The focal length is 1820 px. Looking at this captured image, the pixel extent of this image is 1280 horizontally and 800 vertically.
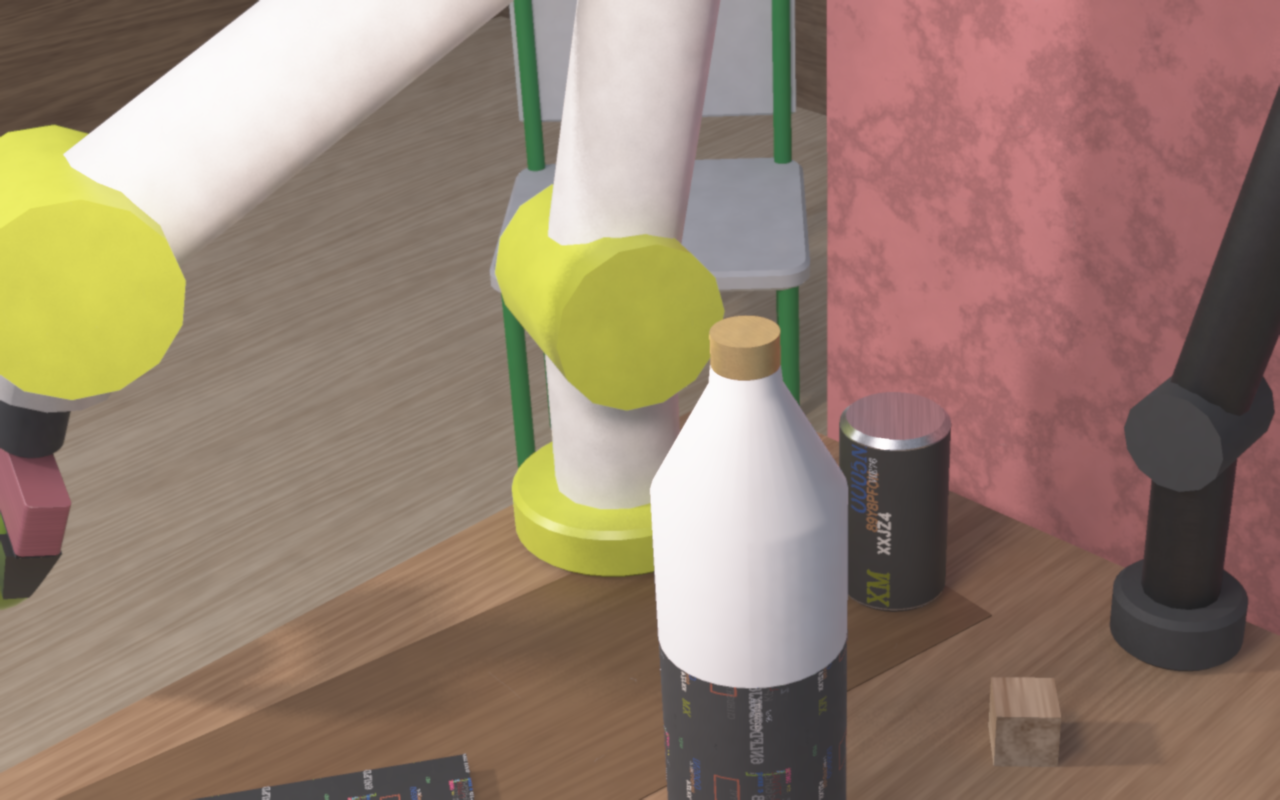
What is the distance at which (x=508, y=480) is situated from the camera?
2.90 metres

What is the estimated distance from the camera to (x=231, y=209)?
956 millimetres

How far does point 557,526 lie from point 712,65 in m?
1.68

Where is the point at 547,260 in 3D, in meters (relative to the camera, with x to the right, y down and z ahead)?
(-0.056, -0.084, 1.104)

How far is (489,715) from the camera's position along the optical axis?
3.443 ft

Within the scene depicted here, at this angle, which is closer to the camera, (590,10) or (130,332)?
(130,332)

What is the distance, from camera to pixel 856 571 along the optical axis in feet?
3.65

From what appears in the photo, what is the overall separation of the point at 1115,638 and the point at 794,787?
12.35 inches

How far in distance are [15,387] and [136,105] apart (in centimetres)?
16.1

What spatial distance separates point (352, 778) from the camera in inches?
38.98

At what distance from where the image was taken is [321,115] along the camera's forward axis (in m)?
0.95

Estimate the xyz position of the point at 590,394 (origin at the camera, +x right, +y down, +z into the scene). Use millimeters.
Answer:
(-30, -3, 1100)

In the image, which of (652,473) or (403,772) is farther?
(652,473)

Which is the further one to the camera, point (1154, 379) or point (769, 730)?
point (1154, 379)

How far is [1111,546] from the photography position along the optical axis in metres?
1.32

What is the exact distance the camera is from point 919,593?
1109 millimetres

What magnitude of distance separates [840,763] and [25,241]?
0.47 m
